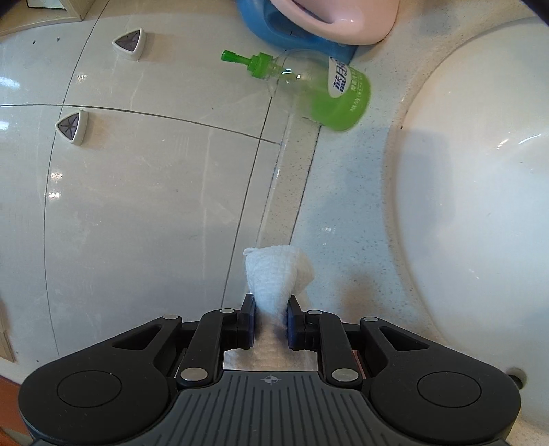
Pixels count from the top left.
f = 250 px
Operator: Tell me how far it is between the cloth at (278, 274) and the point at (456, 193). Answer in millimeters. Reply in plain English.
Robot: Going straight from the cloth at (278, 274) to the point at (456, 193) covers 178 millimeters.
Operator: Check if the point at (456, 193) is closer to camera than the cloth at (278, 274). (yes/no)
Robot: no
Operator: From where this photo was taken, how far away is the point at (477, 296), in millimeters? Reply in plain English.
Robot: The distance from the camera to the point at (477, 296) is 148 millimeters.
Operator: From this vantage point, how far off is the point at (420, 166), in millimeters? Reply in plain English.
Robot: The camera sees the point at (420, 166) at a depth of 217 millimeters.
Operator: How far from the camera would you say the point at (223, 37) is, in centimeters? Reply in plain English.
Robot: The camera is separated from the point at (223, 37) by 27.9 centimeters.
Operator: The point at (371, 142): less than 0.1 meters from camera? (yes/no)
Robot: no
